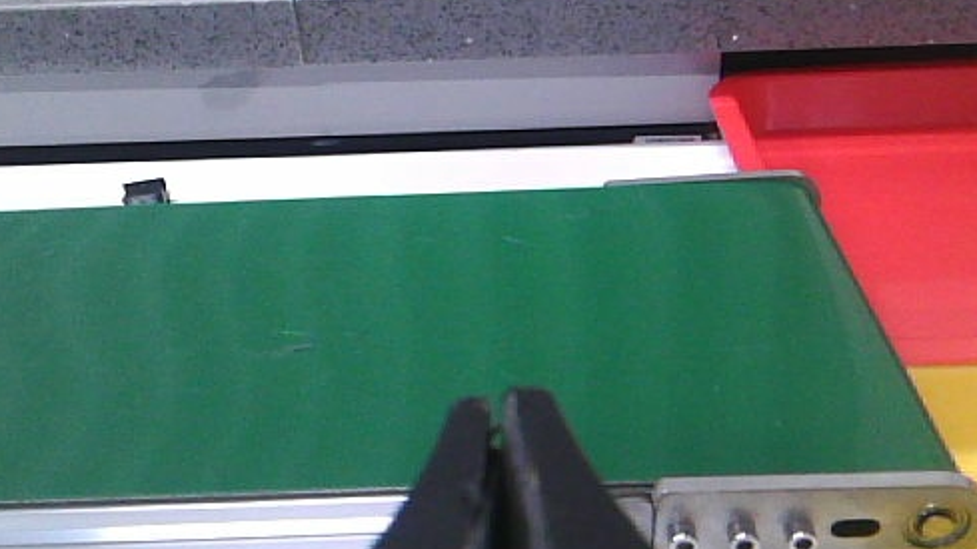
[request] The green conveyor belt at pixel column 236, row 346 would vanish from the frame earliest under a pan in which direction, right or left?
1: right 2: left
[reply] 1
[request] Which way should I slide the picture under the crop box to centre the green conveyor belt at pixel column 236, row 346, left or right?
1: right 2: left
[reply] 1
